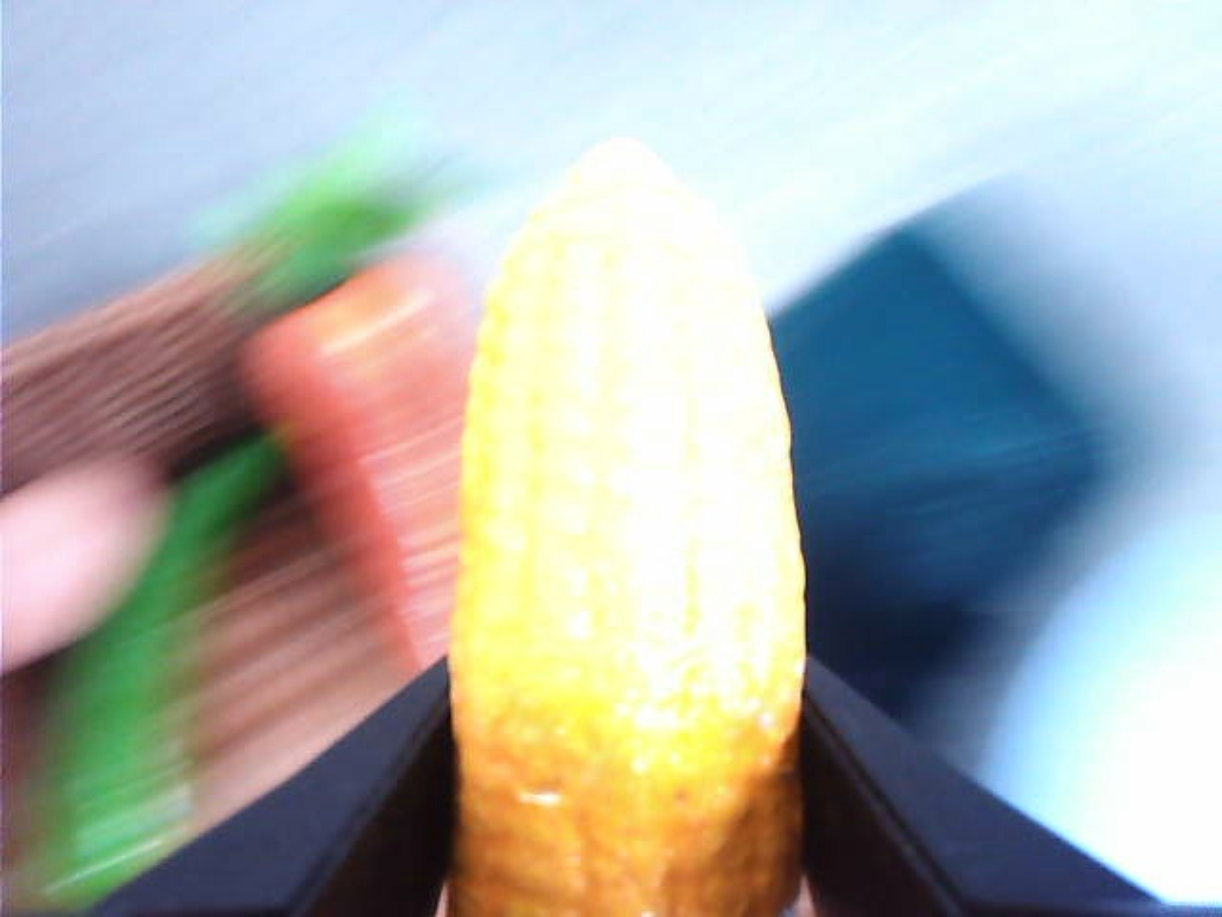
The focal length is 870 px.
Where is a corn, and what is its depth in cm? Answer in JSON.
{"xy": [631, 644], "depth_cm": 8.2}
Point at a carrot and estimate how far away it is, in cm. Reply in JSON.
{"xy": [354, 377], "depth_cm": 25.5}
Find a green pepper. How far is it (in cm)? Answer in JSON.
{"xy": [117, 774], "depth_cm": 23.3}
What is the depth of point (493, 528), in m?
0.09
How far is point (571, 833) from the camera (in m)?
0.08
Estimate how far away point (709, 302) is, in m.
0.10
